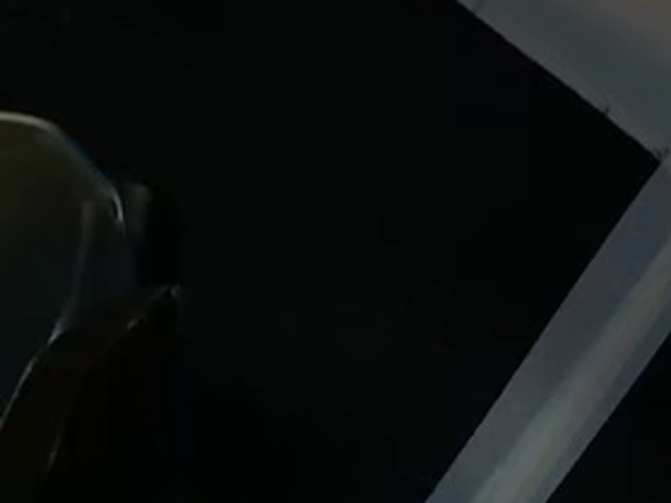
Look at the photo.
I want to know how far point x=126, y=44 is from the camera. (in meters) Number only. 0.587
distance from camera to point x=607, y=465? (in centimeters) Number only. 65.0
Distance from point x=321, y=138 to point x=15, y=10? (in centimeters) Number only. 19.6
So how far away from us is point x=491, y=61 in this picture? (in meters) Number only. 0.614
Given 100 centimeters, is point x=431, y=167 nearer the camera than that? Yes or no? yes
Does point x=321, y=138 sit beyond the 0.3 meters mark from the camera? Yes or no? yes
